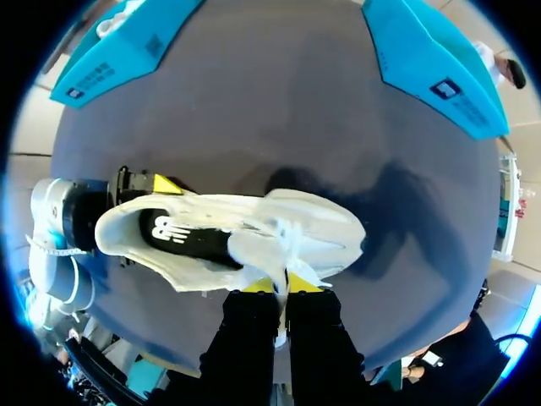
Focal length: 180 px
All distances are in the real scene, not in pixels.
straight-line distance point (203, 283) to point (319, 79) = 0.300m
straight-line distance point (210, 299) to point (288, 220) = 0.193m
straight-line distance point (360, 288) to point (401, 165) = 0.205m
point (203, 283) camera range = 0.147m
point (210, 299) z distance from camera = 0.231m
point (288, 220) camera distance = 0.150m
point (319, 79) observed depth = 0.209m
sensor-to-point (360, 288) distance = 0.243m
